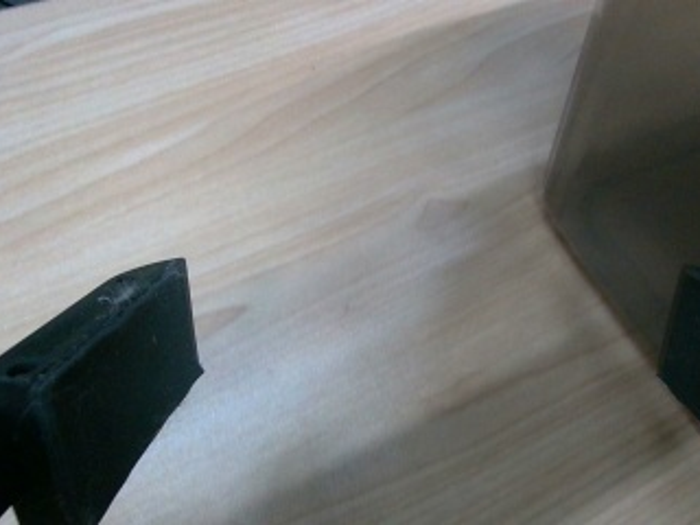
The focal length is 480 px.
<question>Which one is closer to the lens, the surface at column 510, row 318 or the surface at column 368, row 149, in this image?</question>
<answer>surface at column 510, row 318</answer>
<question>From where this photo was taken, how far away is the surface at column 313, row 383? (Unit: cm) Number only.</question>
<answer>14.0</answer>
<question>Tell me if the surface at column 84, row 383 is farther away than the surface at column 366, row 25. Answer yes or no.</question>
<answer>No</answer>
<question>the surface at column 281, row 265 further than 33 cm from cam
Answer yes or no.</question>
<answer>No</answer>
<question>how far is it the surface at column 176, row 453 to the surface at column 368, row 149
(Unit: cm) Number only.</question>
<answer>12.2</answer>
